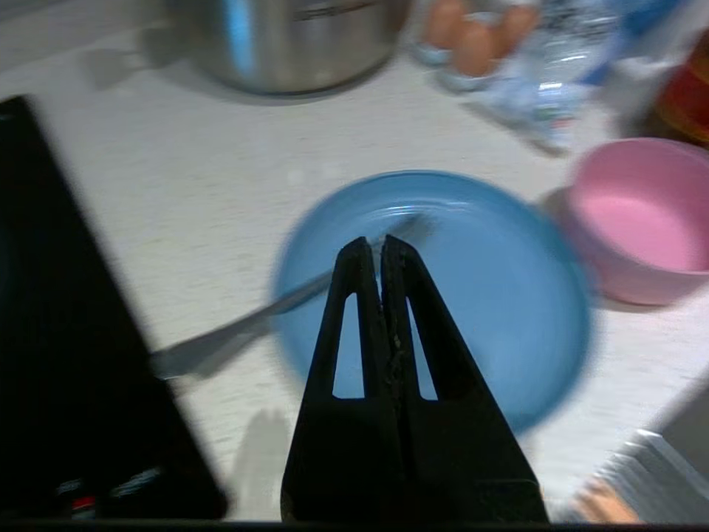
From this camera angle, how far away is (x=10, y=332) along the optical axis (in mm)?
298

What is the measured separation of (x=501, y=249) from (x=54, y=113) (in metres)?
0.421

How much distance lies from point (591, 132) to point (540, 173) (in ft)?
0.227

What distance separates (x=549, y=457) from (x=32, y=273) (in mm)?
355

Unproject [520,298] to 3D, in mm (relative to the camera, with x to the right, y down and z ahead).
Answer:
(107, 21, 314)

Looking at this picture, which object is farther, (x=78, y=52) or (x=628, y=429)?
(x=78, y=52)

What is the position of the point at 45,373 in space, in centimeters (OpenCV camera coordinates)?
(-19.0, 6.6, 28.2)

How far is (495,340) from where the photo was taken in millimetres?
299

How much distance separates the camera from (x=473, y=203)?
349mm

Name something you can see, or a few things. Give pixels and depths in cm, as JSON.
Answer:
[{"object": "fork", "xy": [228, 335], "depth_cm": 30.2}, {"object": "bowl", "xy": [660, 217], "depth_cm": 35.2}, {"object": "plate", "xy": [487, 310], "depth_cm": 31.2}]

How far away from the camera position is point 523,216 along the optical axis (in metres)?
0.331

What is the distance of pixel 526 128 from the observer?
403 mm

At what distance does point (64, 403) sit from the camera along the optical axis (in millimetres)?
271

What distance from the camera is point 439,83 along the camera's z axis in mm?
440

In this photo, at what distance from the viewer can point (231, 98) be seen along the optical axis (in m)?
0.442

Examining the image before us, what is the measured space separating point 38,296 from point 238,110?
22.9 cm
